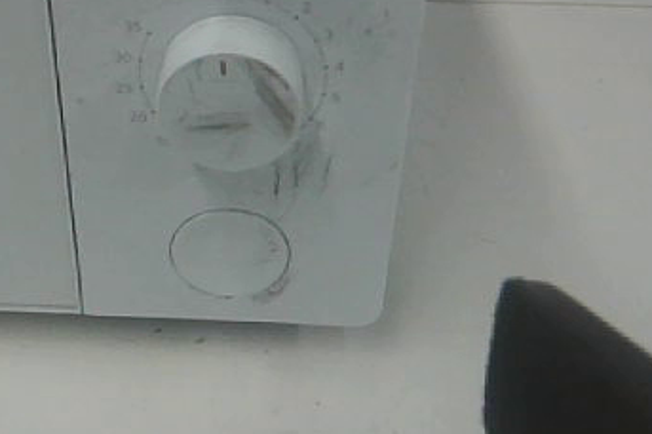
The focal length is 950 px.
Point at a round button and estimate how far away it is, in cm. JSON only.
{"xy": [229, 252], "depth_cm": 28.1}
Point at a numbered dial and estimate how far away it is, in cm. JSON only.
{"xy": [232, 96], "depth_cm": 23.0}
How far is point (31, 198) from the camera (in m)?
0.274
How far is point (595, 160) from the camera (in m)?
0.402
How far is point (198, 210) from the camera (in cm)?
27.3
